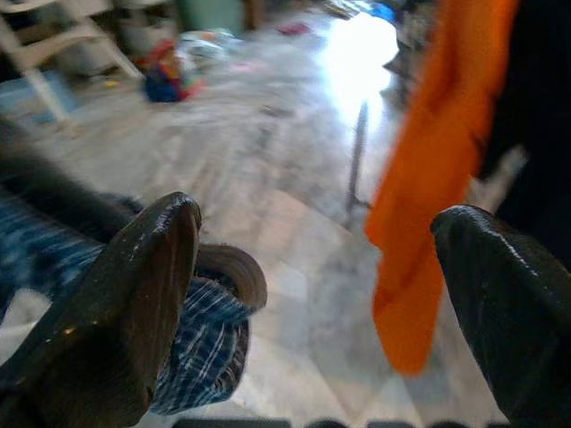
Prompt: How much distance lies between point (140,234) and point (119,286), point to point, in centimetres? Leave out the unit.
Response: 1.3

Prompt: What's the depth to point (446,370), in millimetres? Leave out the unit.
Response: 783

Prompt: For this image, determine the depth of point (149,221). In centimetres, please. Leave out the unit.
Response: 7.7

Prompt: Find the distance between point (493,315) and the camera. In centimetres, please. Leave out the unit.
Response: 7.4

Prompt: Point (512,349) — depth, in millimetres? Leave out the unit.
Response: 69

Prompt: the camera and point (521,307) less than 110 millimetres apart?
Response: yes

